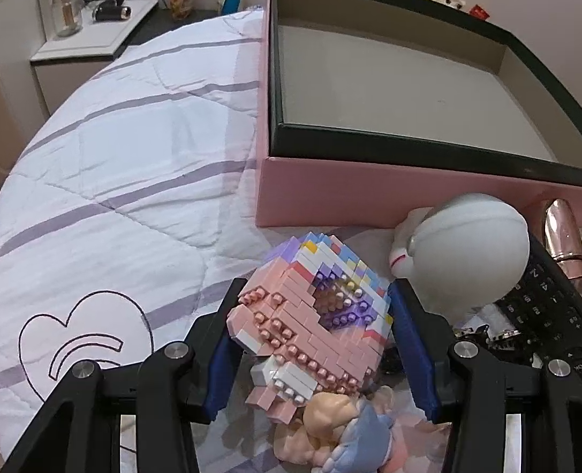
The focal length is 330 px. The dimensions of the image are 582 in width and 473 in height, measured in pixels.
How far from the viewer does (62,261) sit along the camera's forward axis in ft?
0.405

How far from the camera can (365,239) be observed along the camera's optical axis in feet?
0.520

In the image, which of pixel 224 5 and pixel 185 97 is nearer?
pixel 185 97

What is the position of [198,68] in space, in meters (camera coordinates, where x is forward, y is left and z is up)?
(0.208, 0.068, 0.117)

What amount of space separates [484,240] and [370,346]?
5.2cm

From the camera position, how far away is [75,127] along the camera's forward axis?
0.162 meters

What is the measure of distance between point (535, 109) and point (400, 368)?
0.307 m

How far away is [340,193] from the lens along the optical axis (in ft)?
0.449

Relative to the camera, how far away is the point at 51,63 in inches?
25.35

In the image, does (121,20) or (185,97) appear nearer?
(185,97)

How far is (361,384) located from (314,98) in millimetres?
179

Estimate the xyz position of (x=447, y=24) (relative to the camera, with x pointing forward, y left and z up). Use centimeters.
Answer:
(26.9, -16.5, 22.3)

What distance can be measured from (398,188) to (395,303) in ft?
0.181

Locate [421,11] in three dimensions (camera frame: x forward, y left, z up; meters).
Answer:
(0.260, -0.131, 0.227)

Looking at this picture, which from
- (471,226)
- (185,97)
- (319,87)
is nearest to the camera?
(471,226)

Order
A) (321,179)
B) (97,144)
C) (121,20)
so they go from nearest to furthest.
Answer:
(321,179)
(97,144)
(121,20)

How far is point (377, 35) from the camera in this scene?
0.921ft

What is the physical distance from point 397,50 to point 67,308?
0.331 m

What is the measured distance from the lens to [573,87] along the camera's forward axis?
3.608 ft

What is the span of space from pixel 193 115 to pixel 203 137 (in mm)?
21

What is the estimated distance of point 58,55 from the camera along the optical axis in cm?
63.2

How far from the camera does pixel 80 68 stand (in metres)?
0.680

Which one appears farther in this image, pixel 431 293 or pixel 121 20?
pixel 121 20
